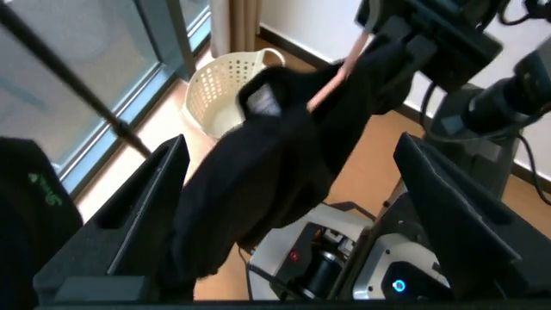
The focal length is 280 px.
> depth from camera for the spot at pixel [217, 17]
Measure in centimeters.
117.1 cm
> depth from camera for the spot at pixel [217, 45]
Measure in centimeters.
134.6 cm
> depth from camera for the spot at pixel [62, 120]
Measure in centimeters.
113.2 cm
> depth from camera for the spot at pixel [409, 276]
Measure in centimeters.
43.1 cm
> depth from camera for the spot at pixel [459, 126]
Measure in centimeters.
50.3 cm
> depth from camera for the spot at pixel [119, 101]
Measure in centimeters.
135.2 cm
